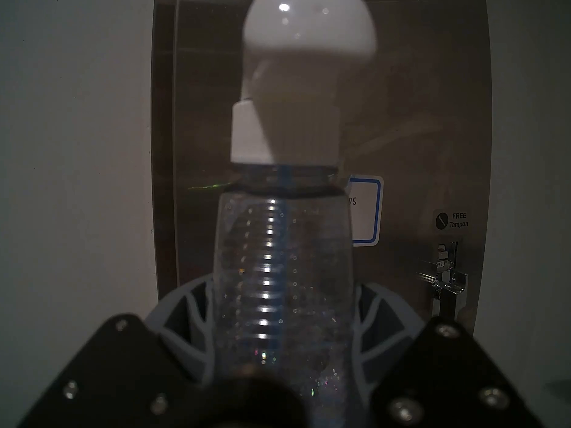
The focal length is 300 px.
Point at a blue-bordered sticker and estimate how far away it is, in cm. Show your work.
Location: (363, 188)
Endpoints: (362, 245), (365, 175)
Span in pixels = sqrt((365 - 362)^2 + (245 - 175)^2) = 70 px
True span ≈ 5.8 cm
Distance from the camera = focal length * true span / span in pixels = 300 * 5.8 / 70 = 24.9 cm
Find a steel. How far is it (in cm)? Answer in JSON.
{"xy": [415, 111], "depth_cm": 25.0}
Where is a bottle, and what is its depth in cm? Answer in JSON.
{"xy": [282, 259], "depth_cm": 7.8}
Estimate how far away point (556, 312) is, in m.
0.444
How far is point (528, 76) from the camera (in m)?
0.386
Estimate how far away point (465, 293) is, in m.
0.264
